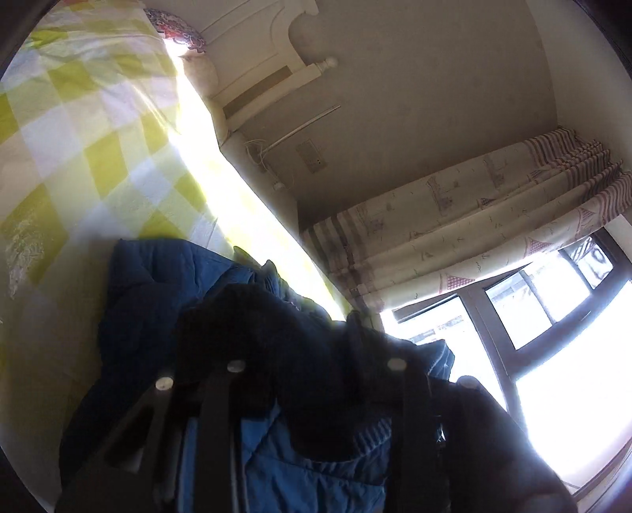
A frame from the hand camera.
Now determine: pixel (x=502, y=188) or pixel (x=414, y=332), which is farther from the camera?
pixel (x=414, y=332)

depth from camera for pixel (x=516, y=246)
26.3 inches

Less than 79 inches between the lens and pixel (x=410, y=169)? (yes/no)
yes

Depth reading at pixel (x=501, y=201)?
32.2 inches

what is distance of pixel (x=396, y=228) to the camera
42.7 inches

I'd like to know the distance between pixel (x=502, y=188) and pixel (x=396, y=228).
24.5 inches

